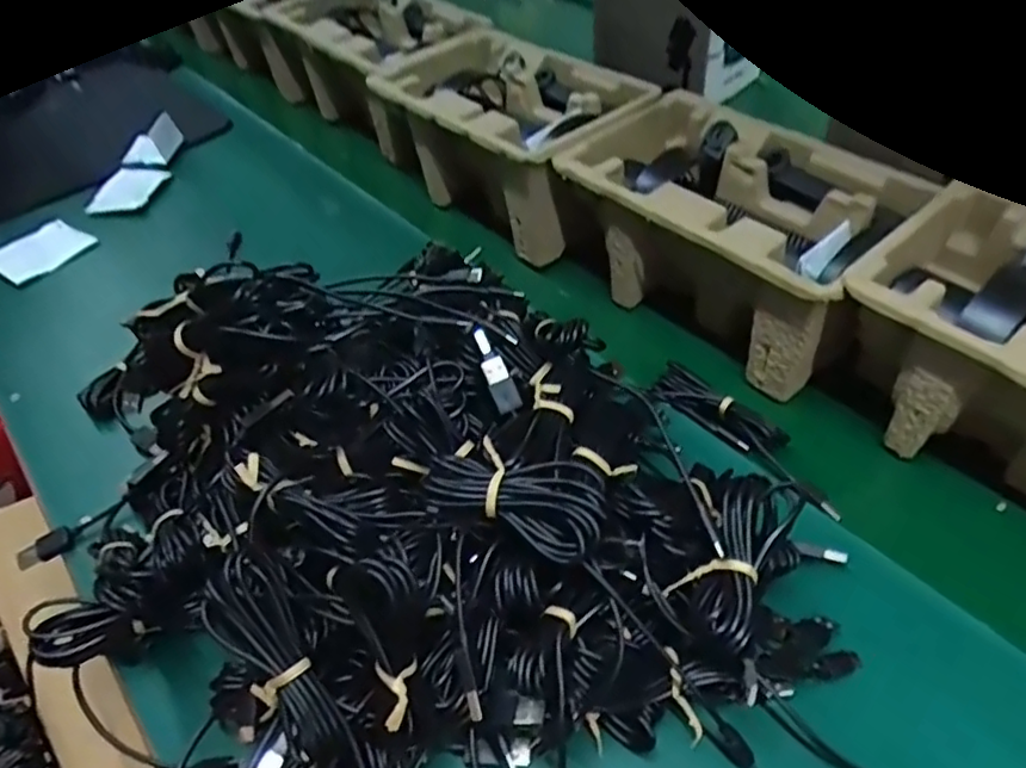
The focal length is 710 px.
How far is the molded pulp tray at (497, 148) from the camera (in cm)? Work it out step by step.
Opposite edges: (371, 90), (575, 197)
Actual size: about 20.4 cm
Size in pixels = sqrt((575 - 371)^2 + (197 - 90)^2) = 230 px
Depth = focal length * actual size / size in pixels = 710 * 20.4 / 230 = 63.0 cm
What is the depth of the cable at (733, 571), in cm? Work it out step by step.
Opposite edges: (755, 473), (713, 651)
Actual size: about 8.5 cm
Size in pixels = sqrt((755 - 713)^2 + (651 - 473)^2) = 183 px
Depth = focal length * actual size / size in pixels = 710 * 8.5 / 183 = 33.0 cm
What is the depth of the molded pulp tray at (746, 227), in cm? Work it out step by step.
Opposite edges: (552, 158), (849, 337)
Actual size: about 25.1 cm
Size in pixels = sqrt((849 - 552)^2 + (337 - 158)^2) = 347 px
Depth = focal length * actual size / size in pixels = 710 * 25.1 / 347 = 51.4 cm
